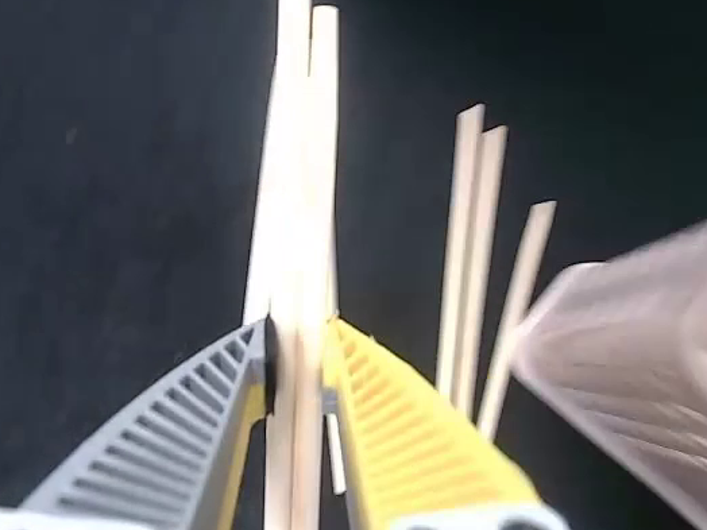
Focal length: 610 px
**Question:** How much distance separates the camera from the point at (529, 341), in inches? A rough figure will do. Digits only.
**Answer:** 13

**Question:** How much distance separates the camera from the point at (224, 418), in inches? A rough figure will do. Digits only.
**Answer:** 4

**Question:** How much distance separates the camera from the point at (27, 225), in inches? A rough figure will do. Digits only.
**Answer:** 13

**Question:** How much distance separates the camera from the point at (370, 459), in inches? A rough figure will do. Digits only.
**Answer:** 4

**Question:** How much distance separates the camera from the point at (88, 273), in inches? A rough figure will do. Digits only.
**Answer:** 13

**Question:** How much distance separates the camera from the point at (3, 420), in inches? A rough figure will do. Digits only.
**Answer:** 12

